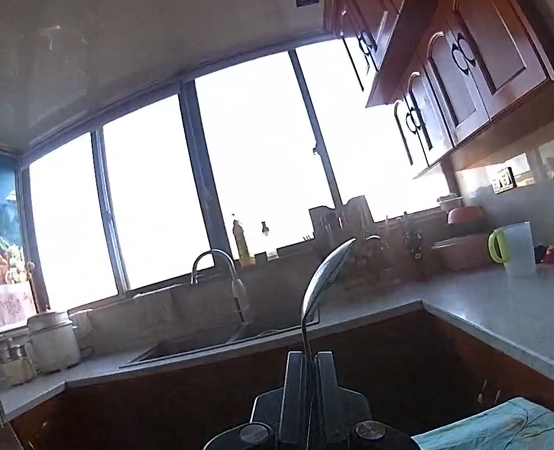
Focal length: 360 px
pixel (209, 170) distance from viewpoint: 1.95 m
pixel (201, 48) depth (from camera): 1.85 m
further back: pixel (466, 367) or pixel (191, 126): pixel (191, 126)
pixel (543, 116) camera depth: 0.80 m
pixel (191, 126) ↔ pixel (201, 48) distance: 0.47 m
